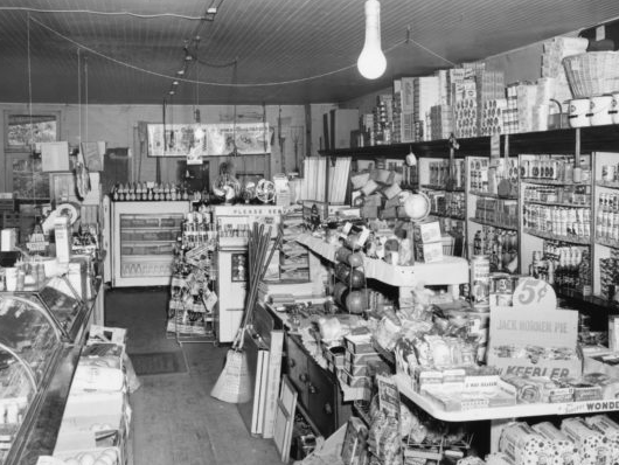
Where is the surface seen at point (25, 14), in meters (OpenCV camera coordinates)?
(-2.49, -1.91, 6.48)

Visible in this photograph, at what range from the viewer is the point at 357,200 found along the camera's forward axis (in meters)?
7.83

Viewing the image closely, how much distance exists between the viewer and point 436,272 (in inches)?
195

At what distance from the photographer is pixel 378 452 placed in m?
3.71

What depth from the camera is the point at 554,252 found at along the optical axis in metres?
7.07

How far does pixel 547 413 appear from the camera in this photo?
10.6 feet

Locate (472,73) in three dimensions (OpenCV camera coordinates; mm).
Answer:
(1860, -1820, 8463)

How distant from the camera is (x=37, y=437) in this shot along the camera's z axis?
10.4 feet

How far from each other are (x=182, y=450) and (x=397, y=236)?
2.68 m

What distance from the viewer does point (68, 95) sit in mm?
13736

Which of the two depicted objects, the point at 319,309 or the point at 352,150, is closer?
the point at 319,309

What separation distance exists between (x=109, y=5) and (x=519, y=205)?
4.28 m

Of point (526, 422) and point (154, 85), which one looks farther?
point (154, 85)

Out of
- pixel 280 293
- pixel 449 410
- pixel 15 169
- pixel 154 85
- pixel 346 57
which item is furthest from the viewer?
pixel 15 169

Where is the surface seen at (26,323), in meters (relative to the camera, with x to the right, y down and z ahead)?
(-1.57, 0.50, 4.11)

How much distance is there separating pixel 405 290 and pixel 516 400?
1707 mm

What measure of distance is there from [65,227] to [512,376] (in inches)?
174

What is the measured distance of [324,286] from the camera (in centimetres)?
791

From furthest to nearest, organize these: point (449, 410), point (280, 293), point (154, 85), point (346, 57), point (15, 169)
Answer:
point (15, 169) → point (154, 85) → point (346, 57) → point (280, 293) → point (449, 410)

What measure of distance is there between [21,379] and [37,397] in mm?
149

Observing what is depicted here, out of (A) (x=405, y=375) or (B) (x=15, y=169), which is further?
(B) (x=15, y=169)

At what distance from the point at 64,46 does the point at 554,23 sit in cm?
511

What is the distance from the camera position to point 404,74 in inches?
428
